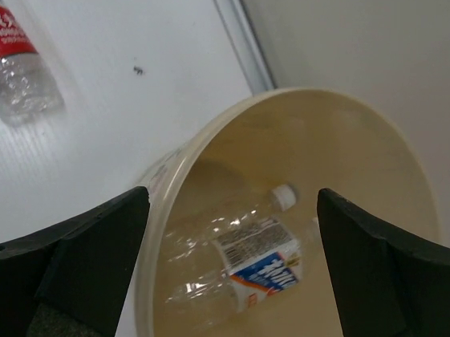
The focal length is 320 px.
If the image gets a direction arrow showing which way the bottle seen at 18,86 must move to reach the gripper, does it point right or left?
Right.
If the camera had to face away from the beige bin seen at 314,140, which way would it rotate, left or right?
Left.
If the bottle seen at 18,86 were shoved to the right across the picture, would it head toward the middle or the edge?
The middle.
